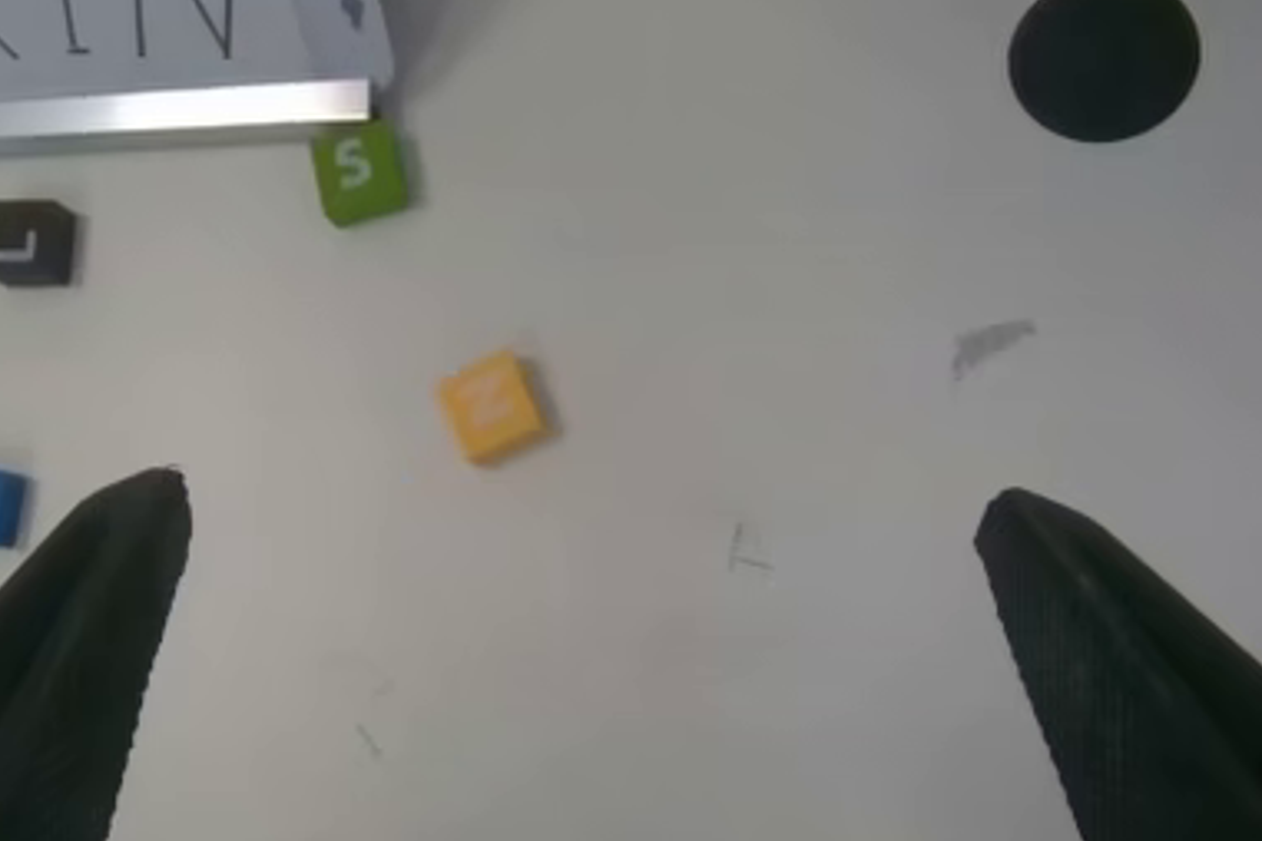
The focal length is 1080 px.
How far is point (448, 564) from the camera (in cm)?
38.7
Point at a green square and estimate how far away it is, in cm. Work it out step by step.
Position in the image: (356, 150)
Edge pixels: (351, 128), (367, 216)
Span in pixels = √((367 - 351)² + (216 - 128)²) = 89 px
True span ≈ 3.2 cm
Distance = focal length · true span / span in pixels = 1080 · 3.2 / 89 = 38.8 cm
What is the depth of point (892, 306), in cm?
36.4
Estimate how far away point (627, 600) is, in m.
0.37
